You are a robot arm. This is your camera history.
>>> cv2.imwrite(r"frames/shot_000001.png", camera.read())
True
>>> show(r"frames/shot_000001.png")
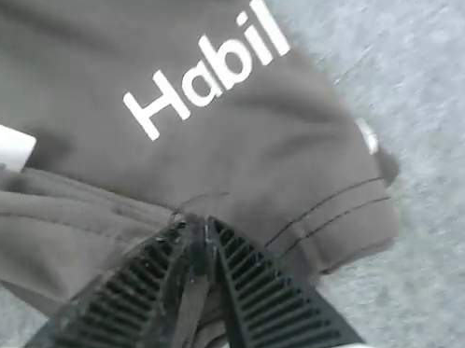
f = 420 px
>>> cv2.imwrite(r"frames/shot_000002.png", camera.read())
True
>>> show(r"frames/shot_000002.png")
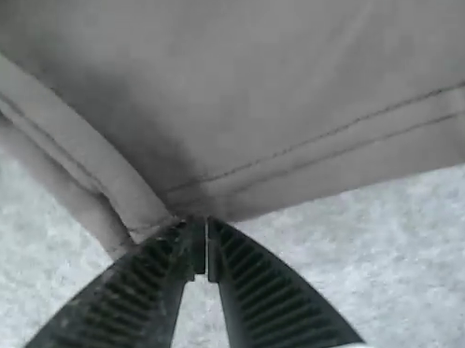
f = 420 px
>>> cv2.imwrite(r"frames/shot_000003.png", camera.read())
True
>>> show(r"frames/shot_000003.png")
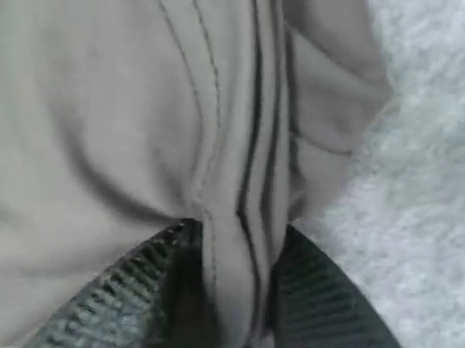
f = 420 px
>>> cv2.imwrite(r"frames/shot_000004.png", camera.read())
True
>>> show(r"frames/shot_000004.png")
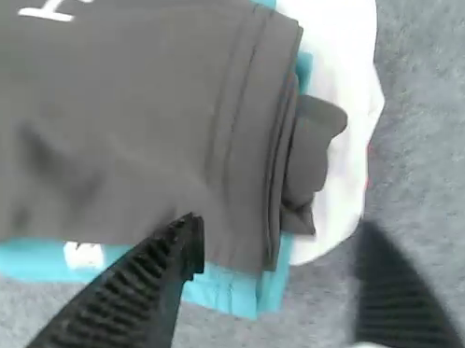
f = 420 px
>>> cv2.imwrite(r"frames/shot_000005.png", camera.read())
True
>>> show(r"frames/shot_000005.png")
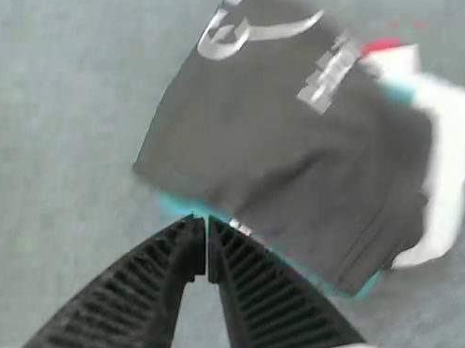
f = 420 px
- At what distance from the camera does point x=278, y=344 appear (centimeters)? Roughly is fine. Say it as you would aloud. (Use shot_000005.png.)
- Eight centimetres
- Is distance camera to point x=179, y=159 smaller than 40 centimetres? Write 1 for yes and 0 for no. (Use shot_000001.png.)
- 1
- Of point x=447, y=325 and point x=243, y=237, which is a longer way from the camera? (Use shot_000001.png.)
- Point x=447, y=325
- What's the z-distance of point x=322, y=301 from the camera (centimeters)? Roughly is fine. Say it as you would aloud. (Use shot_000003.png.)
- Nine centimetres
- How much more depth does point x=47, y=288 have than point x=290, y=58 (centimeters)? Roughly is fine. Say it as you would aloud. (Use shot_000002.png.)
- Seven centimetres
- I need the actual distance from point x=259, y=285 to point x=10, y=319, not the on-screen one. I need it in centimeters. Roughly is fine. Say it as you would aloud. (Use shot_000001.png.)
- Twelve centimetres
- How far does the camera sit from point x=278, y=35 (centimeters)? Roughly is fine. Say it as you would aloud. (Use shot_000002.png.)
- Twelve centimetres
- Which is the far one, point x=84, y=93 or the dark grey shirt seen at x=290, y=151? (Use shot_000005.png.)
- Point x=84, y=93
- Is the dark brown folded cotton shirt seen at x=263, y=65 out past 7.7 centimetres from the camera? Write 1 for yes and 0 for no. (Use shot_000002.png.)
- 1
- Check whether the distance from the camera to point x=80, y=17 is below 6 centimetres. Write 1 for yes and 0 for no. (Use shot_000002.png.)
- 0
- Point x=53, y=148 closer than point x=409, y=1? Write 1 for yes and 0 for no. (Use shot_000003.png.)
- 0
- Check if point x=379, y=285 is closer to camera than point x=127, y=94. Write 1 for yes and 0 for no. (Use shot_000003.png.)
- 0
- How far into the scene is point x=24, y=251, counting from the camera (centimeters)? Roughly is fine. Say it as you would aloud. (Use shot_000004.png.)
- Nineteen centimetres
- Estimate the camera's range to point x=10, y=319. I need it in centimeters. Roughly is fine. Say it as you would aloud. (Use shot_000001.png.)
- Seventeen centimetres
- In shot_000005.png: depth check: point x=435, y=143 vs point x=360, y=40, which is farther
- Point x=360, y=40
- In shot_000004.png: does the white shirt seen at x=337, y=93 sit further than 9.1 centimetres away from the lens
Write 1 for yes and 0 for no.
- 1
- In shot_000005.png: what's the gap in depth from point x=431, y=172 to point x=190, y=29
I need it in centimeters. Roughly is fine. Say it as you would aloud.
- Five centimetres
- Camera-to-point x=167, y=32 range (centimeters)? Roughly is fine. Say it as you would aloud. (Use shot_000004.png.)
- Eighteen centimetres
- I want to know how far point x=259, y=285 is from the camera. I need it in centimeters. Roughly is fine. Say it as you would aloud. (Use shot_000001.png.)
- Ten centimetres
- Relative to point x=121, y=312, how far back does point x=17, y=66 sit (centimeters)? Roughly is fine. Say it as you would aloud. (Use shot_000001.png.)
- Six centimetres
